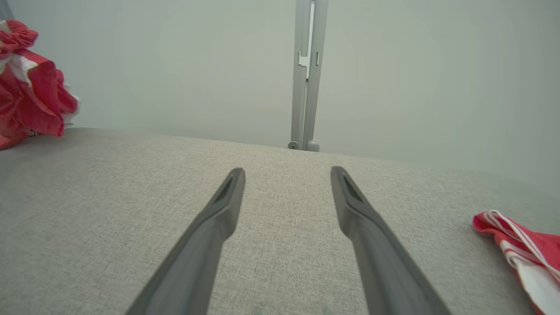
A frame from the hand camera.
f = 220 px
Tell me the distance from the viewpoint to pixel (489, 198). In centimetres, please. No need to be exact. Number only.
27

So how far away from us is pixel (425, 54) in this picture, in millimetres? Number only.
525

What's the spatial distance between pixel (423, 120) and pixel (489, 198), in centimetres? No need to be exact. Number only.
38

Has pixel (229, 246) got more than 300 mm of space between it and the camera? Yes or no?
no

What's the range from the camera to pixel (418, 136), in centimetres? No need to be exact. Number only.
62

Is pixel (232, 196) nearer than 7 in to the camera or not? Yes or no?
yes

